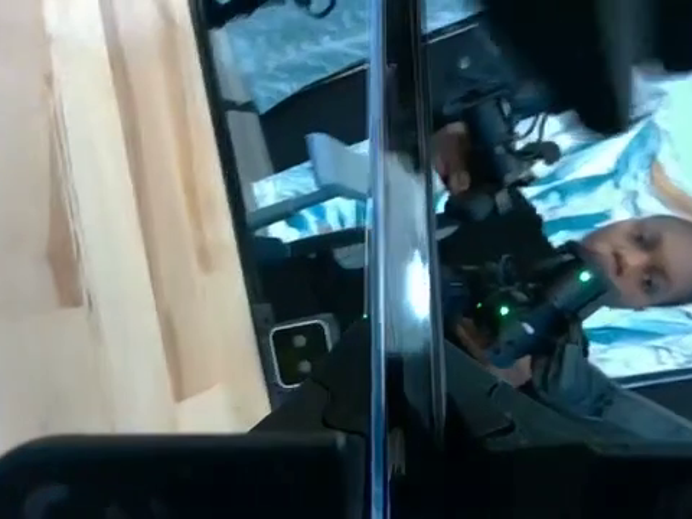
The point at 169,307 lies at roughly 24.7 cm from the camera.
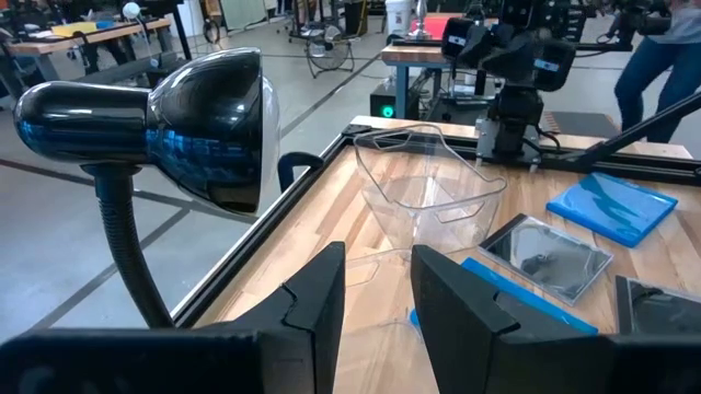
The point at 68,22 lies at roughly 282.6 cm from the camera.
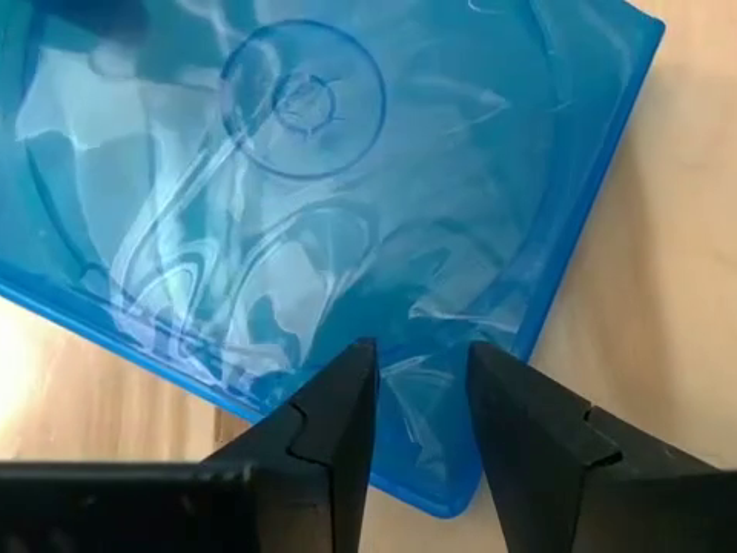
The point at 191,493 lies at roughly 3.4 cm from the camera.
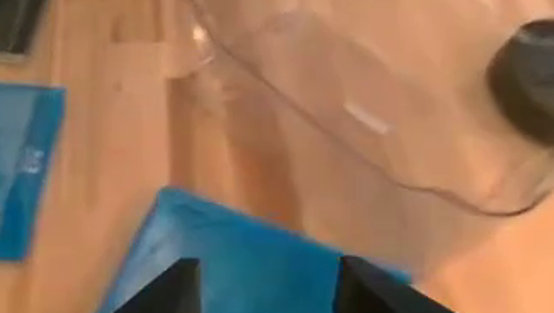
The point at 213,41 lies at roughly 46.0 cm from the camera.
